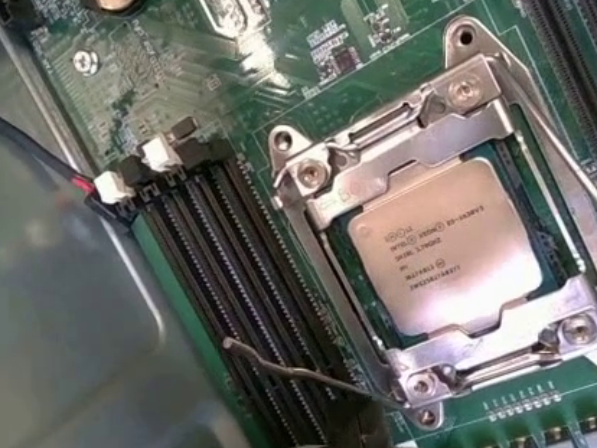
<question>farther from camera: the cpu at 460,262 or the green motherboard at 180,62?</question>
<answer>green motherboard</answer>
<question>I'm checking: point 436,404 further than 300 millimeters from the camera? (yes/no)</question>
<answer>No.</answer>
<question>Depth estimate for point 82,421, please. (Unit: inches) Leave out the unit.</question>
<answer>5.7</answer>
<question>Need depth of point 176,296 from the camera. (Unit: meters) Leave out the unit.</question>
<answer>0.191</answer>
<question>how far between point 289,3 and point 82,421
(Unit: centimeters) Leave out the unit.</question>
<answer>12.6</answer>
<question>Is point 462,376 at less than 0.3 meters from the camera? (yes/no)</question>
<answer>Yes.</answer>
